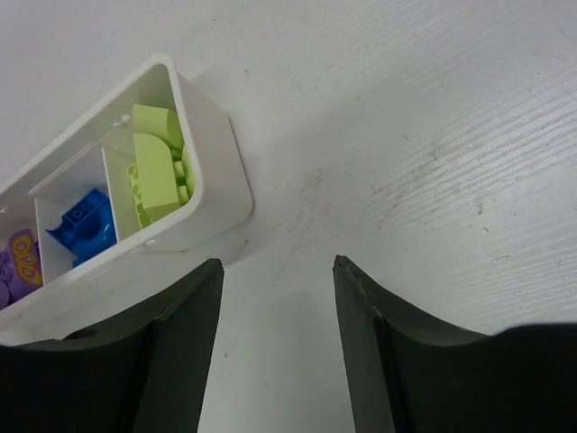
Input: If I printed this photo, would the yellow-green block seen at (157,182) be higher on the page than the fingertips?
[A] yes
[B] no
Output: [A] yes
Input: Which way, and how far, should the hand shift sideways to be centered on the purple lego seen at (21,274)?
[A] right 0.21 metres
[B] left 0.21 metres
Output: [B] left 0.21 metres
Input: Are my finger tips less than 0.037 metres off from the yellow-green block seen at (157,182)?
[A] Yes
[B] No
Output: [B] No
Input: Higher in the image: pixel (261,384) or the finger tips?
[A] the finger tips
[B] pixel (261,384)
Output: [A] the finger tips
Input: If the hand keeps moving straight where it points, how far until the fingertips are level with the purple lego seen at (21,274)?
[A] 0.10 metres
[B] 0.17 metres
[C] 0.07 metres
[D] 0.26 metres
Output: [C] 0.07 metres
